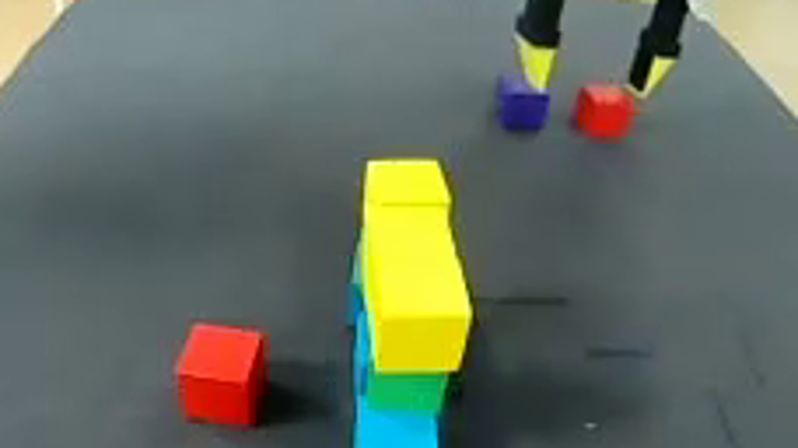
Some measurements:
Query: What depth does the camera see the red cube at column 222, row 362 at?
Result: 29.6 cm
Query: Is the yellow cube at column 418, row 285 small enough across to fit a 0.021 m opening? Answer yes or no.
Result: no
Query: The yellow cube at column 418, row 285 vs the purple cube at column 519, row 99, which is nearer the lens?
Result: the yellow cube
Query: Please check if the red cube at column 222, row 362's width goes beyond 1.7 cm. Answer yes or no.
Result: yes
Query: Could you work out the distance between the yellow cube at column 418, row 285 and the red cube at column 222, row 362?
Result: 9.6 cm
